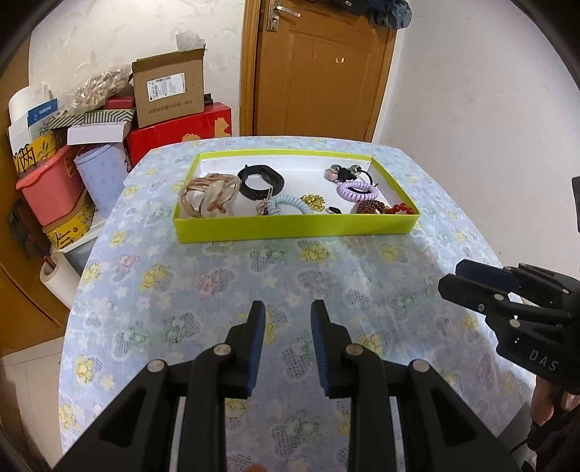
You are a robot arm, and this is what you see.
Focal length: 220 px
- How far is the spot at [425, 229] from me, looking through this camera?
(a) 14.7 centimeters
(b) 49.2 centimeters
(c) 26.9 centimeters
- (c) 26.9 centimeters
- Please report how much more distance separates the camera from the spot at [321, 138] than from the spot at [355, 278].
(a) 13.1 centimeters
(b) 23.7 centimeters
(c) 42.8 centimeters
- (b) 23.7 centimeters
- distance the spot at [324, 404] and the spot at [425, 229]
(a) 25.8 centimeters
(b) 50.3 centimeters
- (a) 25.8 centimeters
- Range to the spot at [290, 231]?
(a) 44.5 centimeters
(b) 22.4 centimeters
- (b) 22.4 centimeters
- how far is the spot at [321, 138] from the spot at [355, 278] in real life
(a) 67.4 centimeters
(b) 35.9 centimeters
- (b) 35.9 centimeters
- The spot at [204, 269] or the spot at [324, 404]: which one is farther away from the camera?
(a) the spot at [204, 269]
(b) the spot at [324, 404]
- (a) the spot at [204, 269]
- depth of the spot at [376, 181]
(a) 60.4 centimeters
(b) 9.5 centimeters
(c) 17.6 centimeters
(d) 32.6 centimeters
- (d) 32.6 centimeters
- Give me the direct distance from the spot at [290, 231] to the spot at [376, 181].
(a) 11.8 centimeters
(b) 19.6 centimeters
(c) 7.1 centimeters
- (b) 19.6 centimeters
